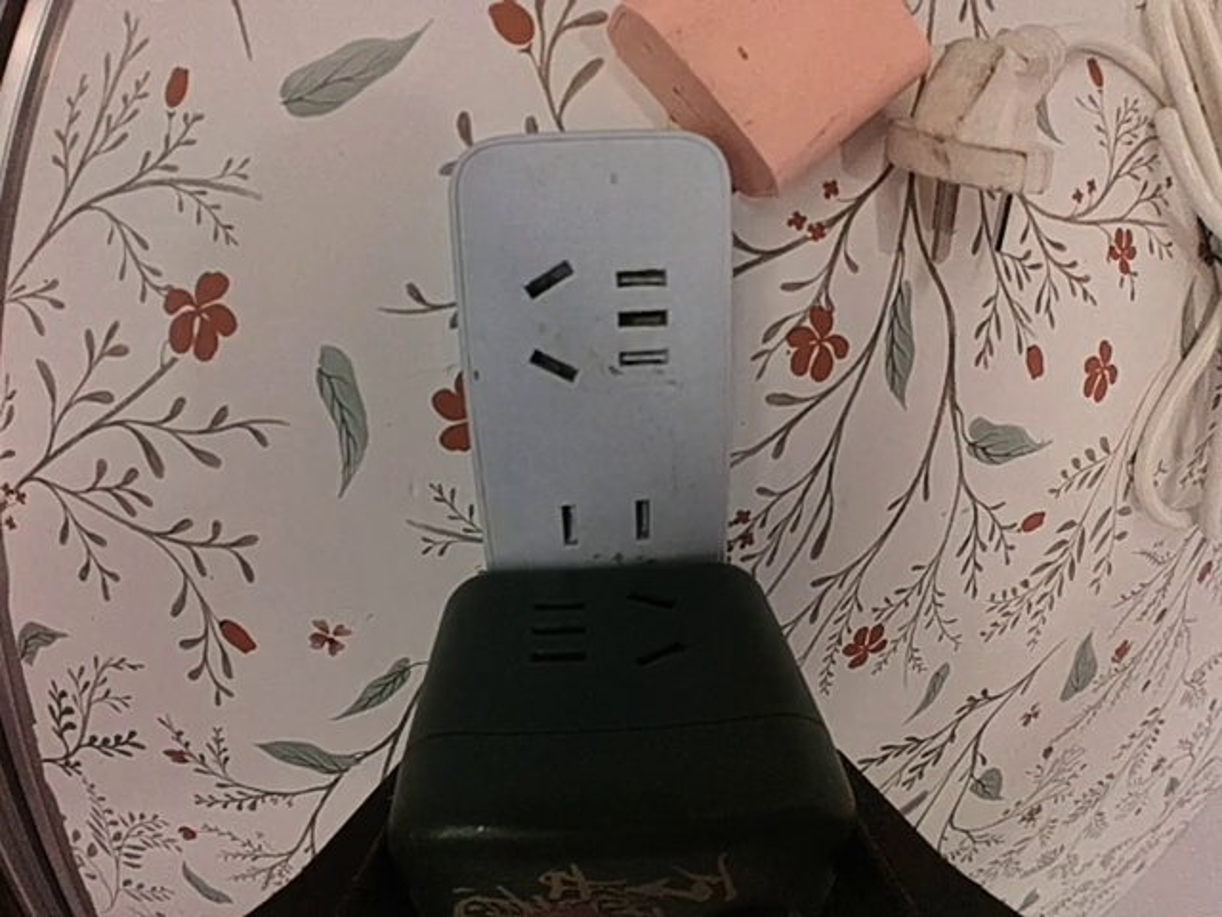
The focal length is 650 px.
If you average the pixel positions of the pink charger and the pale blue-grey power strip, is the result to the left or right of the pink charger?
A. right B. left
B
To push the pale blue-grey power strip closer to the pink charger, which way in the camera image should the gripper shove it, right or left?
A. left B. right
B
